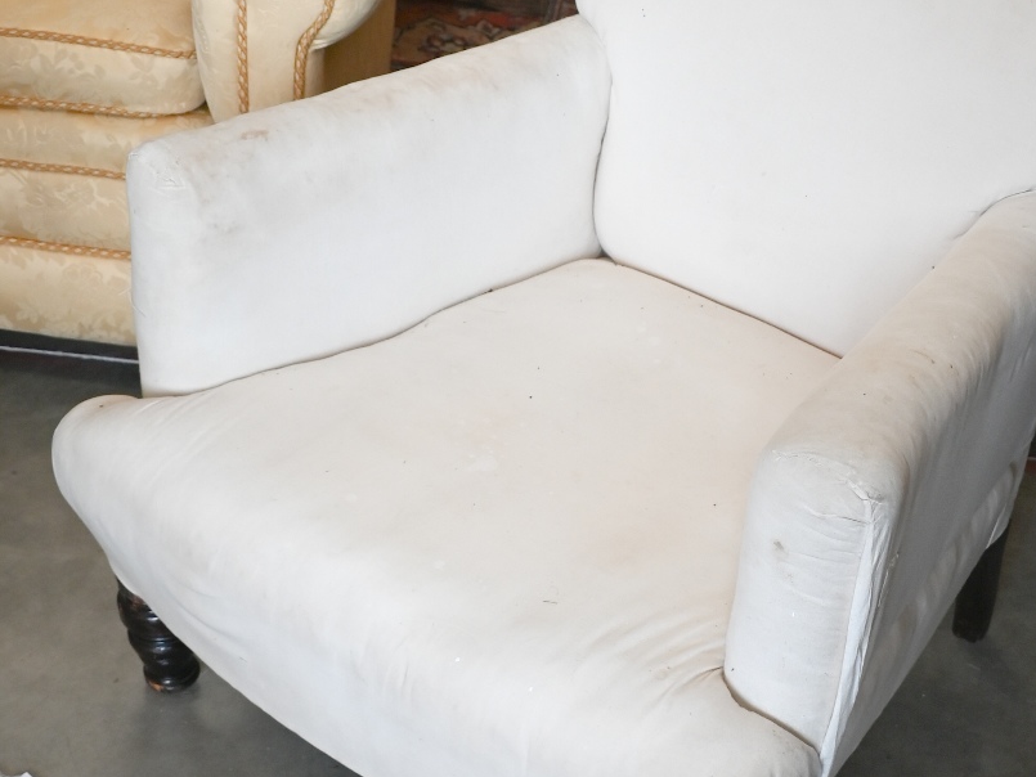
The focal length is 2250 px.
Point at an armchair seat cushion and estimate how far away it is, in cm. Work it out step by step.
Position in the image: (512, 600)
Edges: (92, 400), (816, 757)
Apparent size = √((816 − 92)² + (757 − 400)²) = 807 px
Real size ≈ 67.0 cm
Distance from the camera = focal length × real size / apparent size = 2250 × 67.0 / 807 = 186.8 cm
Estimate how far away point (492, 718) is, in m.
1.755
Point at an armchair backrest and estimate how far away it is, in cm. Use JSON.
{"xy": [869, 3], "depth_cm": 204.5}
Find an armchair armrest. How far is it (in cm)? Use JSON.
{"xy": [900, 475], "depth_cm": 166.7}
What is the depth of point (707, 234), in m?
2.177
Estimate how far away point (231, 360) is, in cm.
199.0
